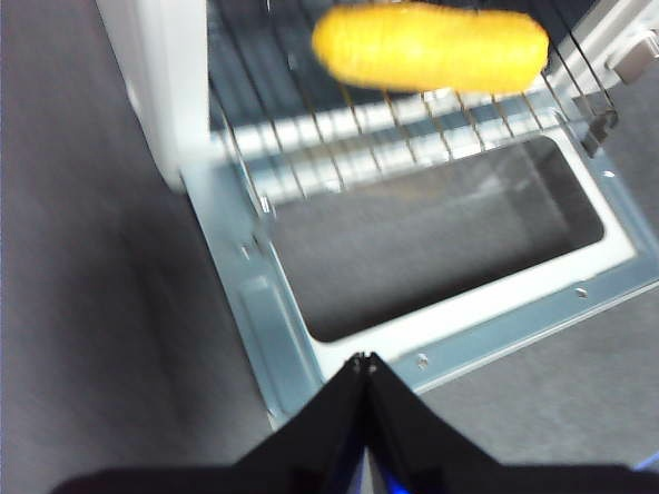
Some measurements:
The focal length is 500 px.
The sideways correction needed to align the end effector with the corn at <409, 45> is 0.8 in to the right.
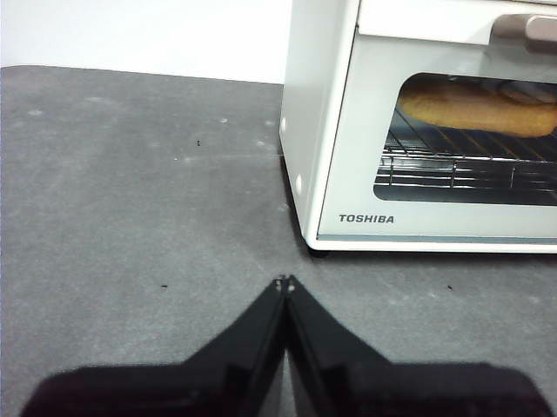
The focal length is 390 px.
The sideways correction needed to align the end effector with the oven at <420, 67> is 2.9 in to the right.
